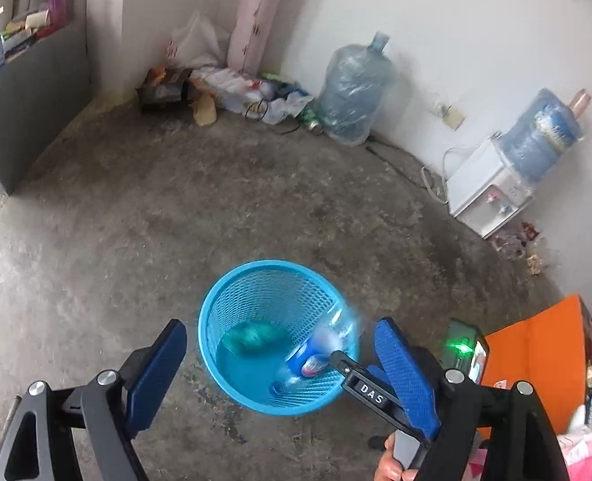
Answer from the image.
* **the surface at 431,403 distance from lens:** 6.4 centimeters
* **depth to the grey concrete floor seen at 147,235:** 62.5 centimeters
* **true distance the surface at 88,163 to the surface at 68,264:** 35.9 centimeters
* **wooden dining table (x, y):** can't see any wooden dining table
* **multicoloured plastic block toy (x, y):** multicoloured plastic block toy not visible
